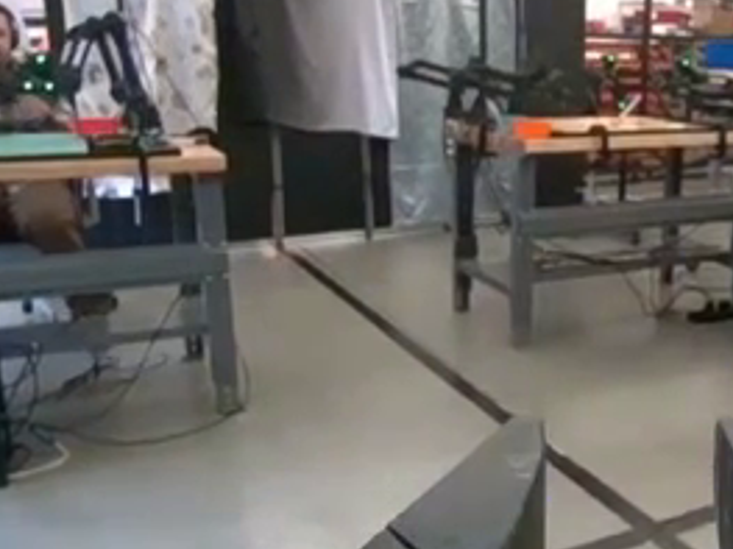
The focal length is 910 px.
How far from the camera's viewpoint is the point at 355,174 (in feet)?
17.514

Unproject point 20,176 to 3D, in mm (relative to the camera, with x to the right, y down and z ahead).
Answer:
(-867, -249, 2569)

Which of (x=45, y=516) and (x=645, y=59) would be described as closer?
(x=45, y=516)

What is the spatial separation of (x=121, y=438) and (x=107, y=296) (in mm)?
659

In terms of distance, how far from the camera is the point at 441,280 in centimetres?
473.4

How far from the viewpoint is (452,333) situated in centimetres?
393.7

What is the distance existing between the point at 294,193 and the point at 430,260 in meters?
0.855

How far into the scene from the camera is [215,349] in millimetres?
3237

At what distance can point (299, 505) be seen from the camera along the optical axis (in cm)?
255.7

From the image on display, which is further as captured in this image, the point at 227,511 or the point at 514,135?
the point at 514,135

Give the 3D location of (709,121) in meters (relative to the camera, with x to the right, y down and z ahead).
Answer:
(1.484, -0.674, 3.748)

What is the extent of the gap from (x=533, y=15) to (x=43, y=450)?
2850 mm

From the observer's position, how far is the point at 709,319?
3.886 meters

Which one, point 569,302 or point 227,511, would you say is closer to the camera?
point 227,511

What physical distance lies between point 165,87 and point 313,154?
1.117 meters

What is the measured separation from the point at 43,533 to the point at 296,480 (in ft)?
2.147

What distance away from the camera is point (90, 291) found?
3026 millimetres

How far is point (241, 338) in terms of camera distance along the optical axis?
157.64 inches

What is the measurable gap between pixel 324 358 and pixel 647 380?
50.77 inches

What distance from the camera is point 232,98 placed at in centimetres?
467.0

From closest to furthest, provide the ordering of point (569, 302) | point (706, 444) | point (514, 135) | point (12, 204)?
1. point (706, 444)
2. point (12, 204)
3. point (514, 135)
4. point (569, 302)

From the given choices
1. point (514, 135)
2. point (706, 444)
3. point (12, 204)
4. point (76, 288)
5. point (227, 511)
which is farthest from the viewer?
point (514, 135)

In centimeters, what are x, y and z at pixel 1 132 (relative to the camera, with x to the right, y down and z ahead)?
(-105.3, -41.8, 296.8)
